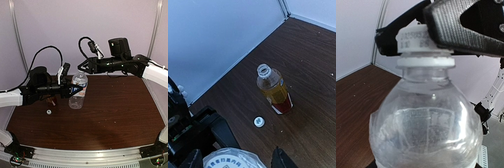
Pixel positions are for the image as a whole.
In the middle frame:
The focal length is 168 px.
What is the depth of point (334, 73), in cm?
46.5
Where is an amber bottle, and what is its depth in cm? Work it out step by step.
Position in the image: (273, 91)
Edges: (262, 93), (284, 82)
Apparent size = sqrt((284 - 262)**2 + (93 - 82)**2) = 25 px
Physical size ~ 6.2 cm
Distance from the camera = focal length * physical size / apparent size = 168 * 6.2 / 25 = 41.7 cm
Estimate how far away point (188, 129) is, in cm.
17.1
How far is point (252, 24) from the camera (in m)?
0.745
